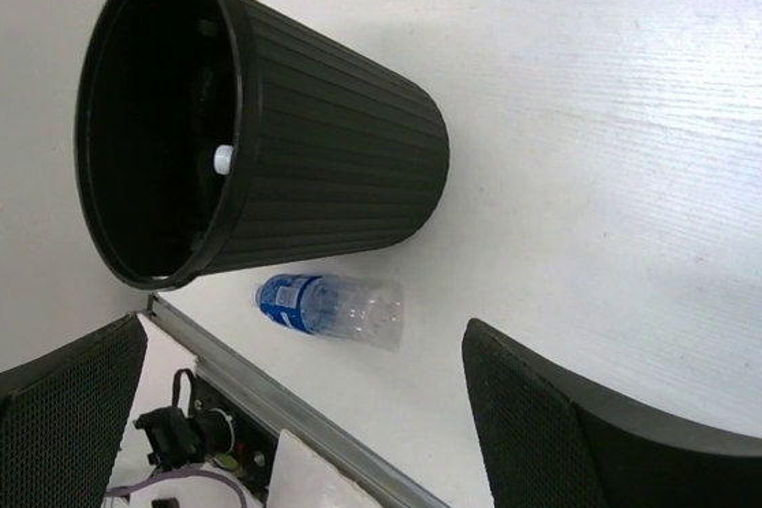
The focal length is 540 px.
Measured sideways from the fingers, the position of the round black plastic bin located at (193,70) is 11.5 centimetres to the left.
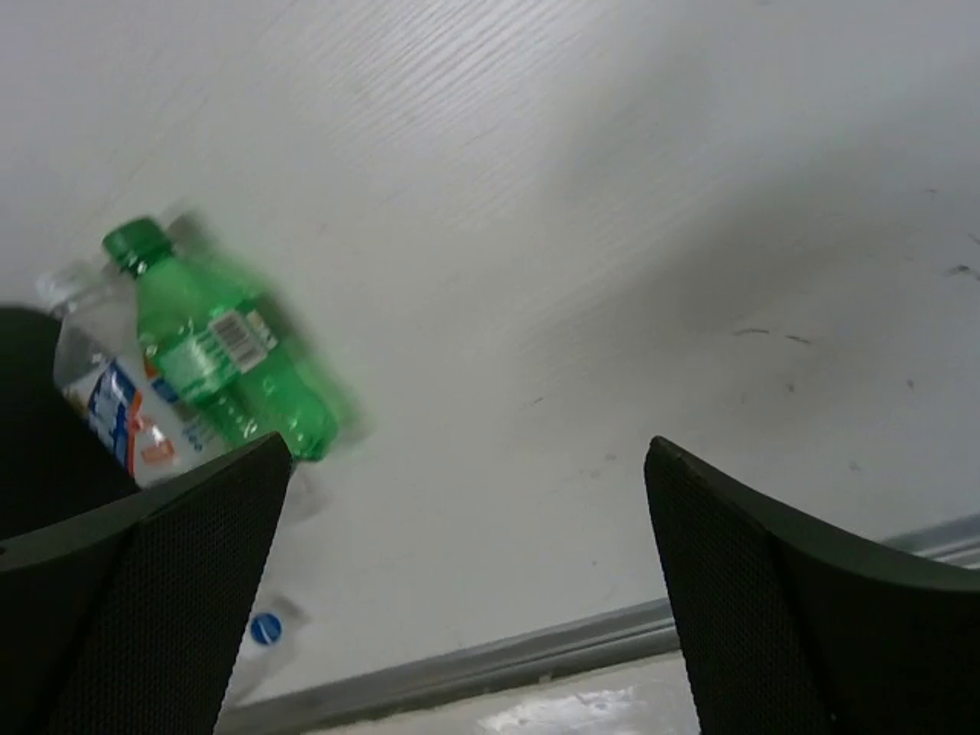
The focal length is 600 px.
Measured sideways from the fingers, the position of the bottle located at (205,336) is 14.2 centimetres to the left.
